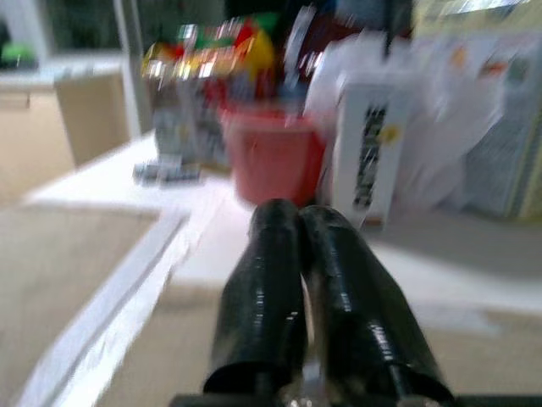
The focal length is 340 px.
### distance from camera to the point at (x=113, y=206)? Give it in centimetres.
32.1 cm

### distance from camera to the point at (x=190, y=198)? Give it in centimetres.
34.1 cm

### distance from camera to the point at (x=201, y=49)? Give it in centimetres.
45.0 cm

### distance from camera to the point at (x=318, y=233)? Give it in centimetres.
8.4 cm

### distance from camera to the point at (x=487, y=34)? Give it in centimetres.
26.1 cm

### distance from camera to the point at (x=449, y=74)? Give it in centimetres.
23.1 cm

